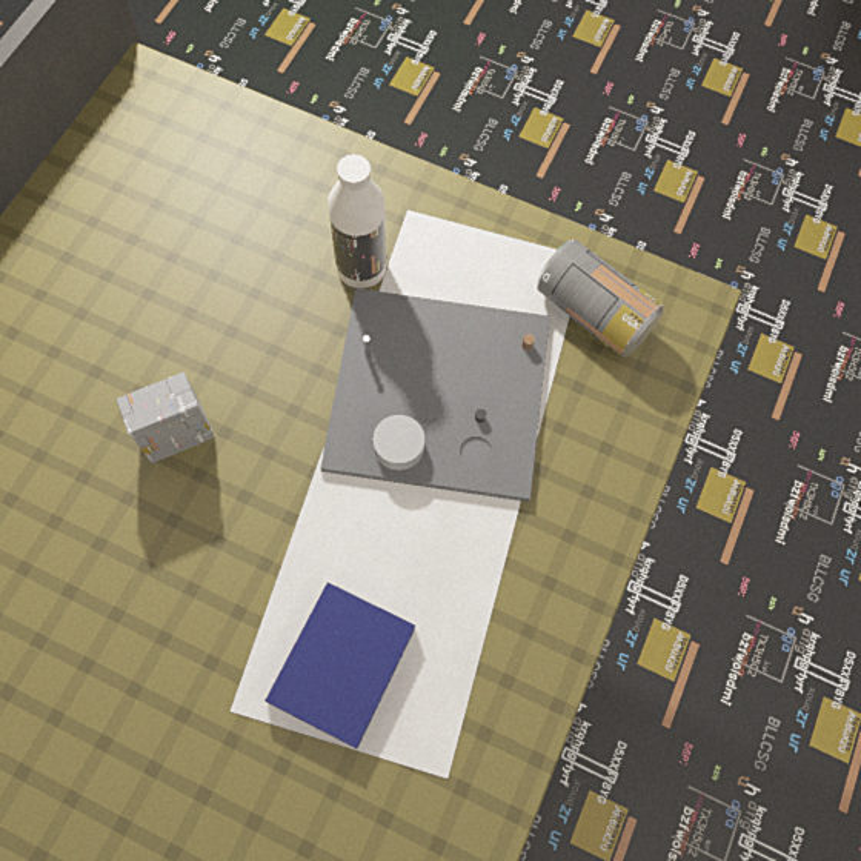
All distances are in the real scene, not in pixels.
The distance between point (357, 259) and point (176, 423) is 0.247 meters.
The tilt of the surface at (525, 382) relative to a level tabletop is 0 degrees.
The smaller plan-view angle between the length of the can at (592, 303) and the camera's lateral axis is 42 degrees.
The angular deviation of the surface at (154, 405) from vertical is 90 degrees.
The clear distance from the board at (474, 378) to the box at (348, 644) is 0.111 meters.
